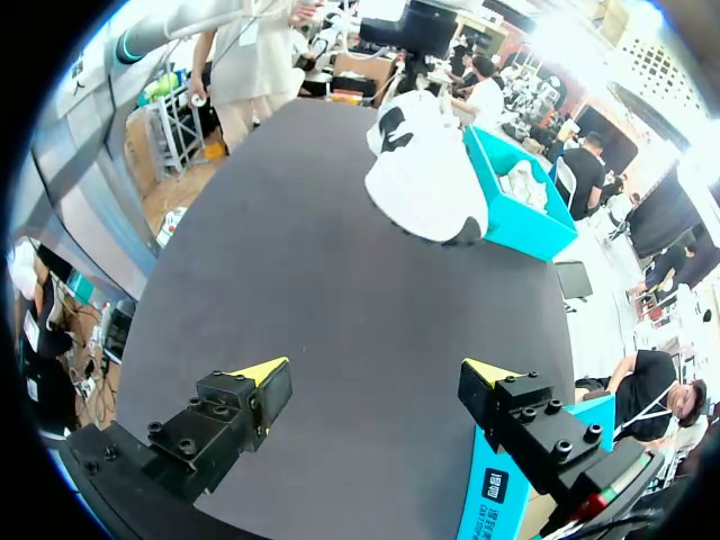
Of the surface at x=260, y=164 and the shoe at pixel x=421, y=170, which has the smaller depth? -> The shoe at pixel x=421, y=170.
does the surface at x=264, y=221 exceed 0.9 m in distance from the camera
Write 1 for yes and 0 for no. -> 0
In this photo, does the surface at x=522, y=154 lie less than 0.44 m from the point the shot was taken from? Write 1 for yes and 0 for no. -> 0
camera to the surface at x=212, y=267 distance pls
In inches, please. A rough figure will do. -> 14 in.
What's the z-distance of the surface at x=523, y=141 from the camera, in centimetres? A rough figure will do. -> 335 cm.
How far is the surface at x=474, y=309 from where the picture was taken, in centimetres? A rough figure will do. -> 43 cm.
